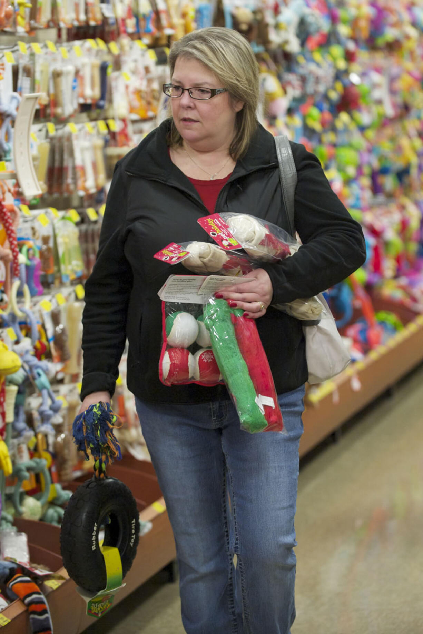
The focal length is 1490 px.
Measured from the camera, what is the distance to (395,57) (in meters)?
9.12

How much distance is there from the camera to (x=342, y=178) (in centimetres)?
812

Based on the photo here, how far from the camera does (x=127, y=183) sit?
319 centimetres

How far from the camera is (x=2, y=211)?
4.07 meters

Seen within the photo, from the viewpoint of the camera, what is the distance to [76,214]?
487cm

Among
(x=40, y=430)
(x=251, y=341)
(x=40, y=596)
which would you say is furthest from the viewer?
(x=40, y=430)

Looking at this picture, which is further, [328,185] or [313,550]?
[313,550]

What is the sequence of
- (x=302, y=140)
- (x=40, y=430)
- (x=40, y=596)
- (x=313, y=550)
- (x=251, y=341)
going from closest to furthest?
(x=251, y=341) → (x=40, y=596) → (x=40, y=430) → (x=313, y=550) → (x=302, y=140)

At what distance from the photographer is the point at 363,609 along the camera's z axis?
4.75 metres

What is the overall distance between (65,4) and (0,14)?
1.96 feet

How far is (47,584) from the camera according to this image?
12.9 feet

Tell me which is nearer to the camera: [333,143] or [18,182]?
[18,182]

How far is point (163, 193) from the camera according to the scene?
3.10 metres

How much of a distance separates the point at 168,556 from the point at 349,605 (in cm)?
62

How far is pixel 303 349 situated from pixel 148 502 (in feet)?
6.18

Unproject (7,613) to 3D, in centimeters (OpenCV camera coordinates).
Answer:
(-50, 73, 367)

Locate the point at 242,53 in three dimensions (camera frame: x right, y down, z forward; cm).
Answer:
(6, -54, 304)

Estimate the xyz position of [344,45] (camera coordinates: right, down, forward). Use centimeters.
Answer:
(70, -144, 790)

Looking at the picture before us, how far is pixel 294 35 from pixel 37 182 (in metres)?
2.89

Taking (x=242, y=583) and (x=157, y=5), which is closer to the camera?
(x=242, y=583)

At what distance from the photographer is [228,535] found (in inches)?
135

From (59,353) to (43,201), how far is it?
0.53 m

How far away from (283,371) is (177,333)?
0.31 metres
